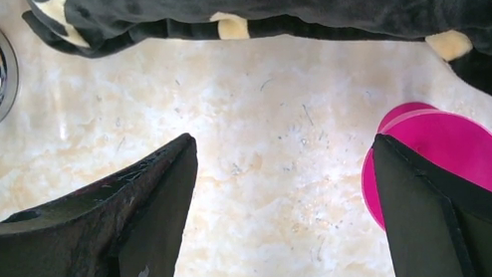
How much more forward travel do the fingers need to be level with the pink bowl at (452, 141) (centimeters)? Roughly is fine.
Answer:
Looks like 4 centimeters.
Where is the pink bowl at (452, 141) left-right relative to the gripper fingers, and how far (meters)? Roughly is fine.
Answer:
Approximately 0.09 meters right.
